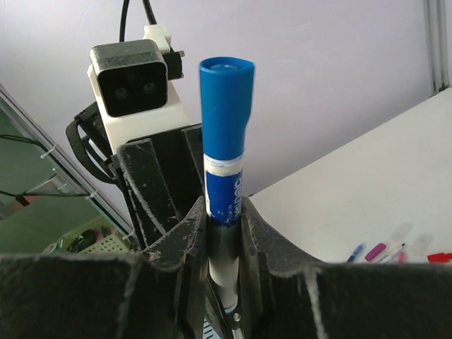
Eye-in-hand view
Depth to the blue pen cap at pixel column 227, row 78, please. [centimetres] Just the number. -> 7.9
Need to know how long the blue pen cap at pixel column 227, row 78 is before moving on. [centimetres] Just the number. -> 3.4
3 cm: is the blue pen cap at pixel column 227, row 78 wider than that? -> No.
